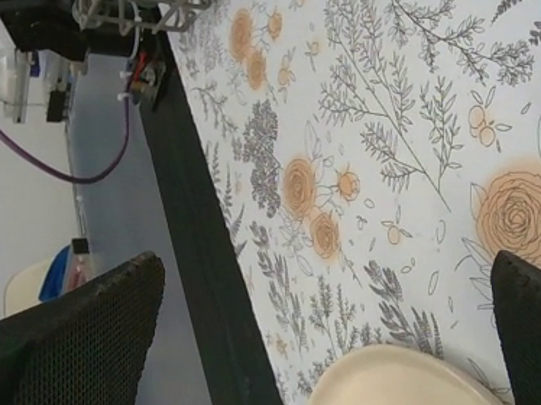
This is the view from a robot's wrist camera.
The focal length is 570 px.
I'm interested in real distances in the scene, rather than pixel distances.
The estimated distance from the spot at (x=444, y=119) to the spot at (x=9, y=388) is twenty-one centimetres.
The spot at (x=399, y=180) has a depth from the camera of twenty-eight centimetres.
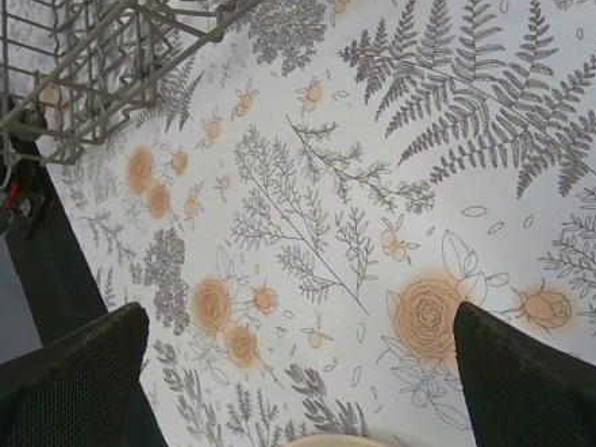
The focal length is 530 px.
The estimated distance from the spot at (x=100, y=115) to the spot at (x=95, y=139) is two centimetres.
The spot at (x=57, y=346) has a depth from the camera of eleven centimetres.
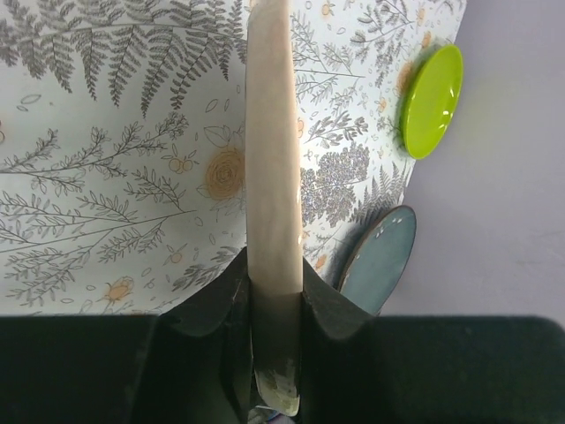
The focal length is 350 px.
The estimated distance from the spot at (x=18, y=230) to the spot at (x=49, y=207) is two centimetres.
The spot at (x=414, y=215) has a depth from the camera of fifty-five centimetres.
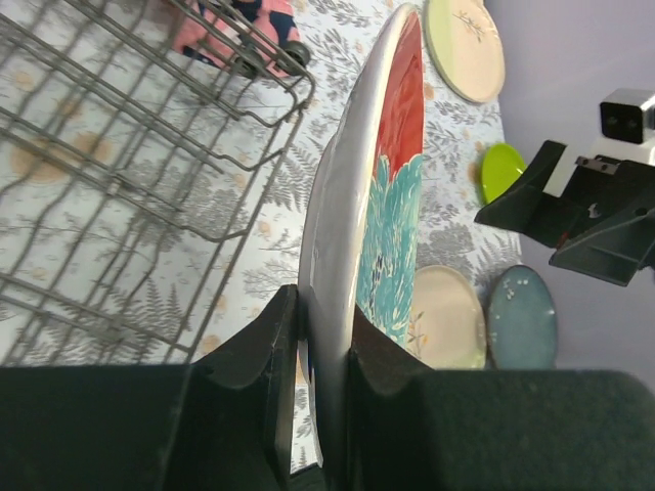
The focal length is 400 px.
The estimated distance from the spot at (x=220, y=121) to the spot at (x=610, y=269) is forty centimetres.
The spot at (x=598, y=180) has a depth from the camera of thirty-eight centimetres.
